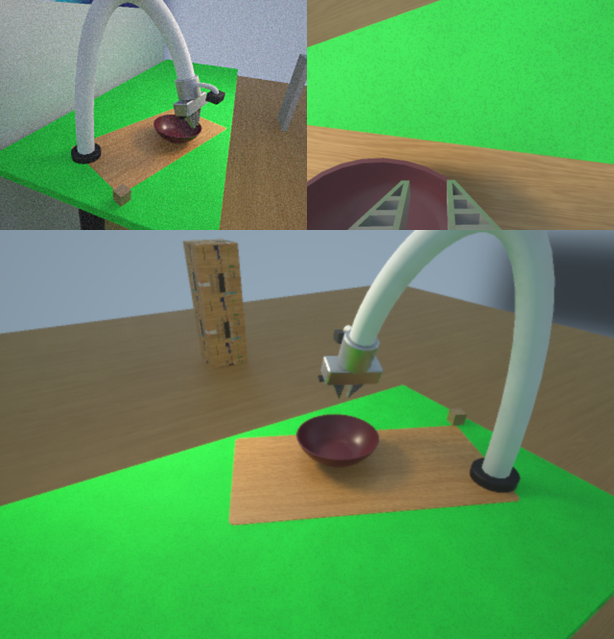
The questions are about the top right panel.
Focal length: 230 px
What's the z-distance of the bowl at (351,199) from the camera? The depth is 202 mm.
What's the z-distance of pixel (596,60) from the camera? The depth is 199 mm.
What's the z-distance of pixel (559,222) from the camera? The depth is 218 mm.
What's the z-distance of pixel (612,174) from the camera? The depth is 212 mm.
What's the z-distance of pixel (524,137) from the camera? The depth is 208 mm.
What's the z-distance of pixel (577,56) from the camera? The depth is 198 mm.
